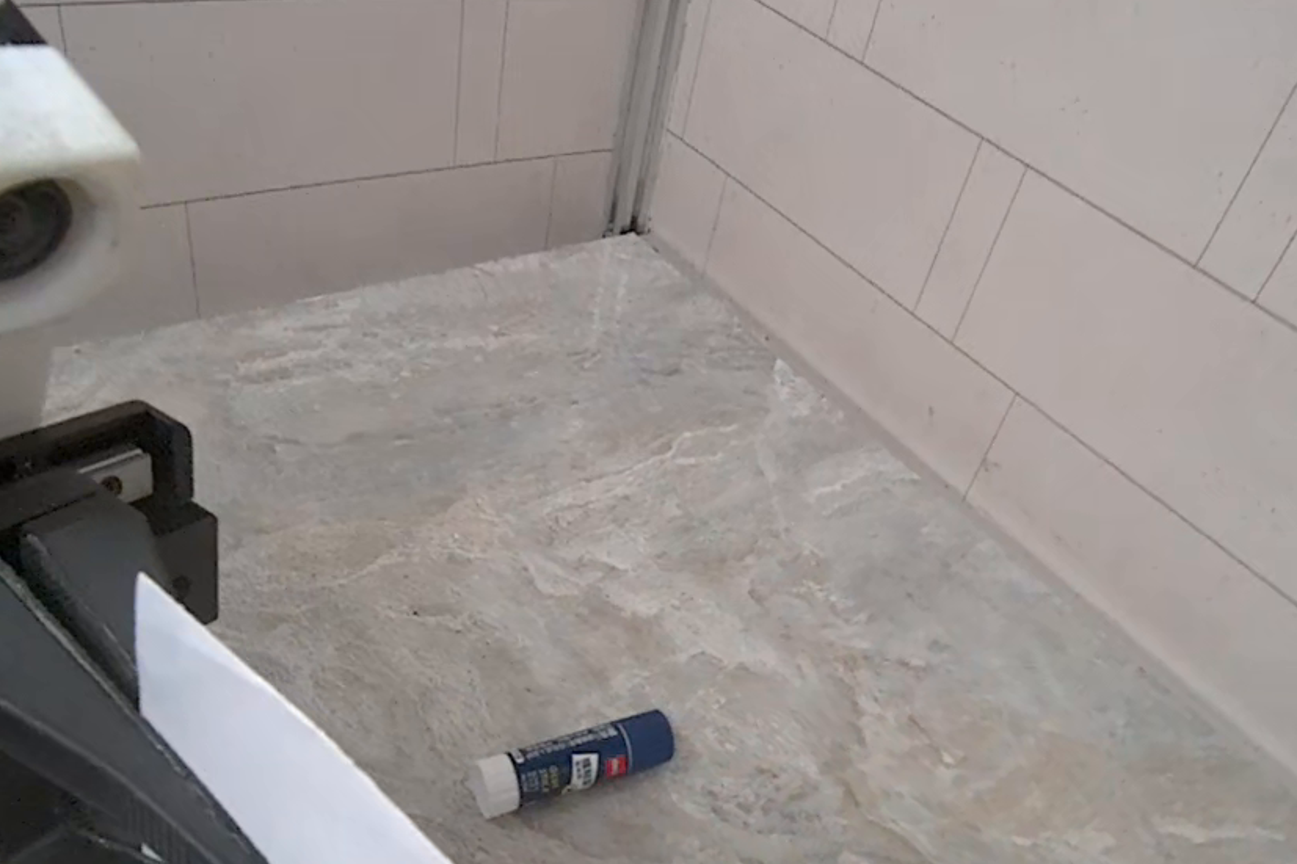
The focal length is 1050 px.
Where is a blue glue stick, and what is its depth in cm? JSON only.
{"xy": [557, 767], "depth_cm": 49.3}
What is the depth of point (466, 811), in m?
0.493
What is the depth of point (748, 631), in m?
0.611
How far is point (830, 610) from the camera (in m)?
0.635
